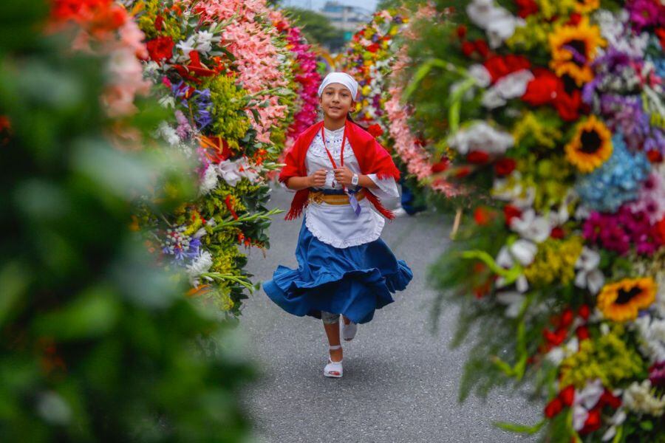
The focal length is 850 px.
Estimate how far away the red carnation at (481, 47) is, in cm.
221.3
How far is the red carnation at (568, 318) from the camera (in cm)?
224.2
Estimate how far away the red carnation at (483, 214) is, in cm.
222.7
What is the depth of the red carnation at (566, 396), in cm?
223.0
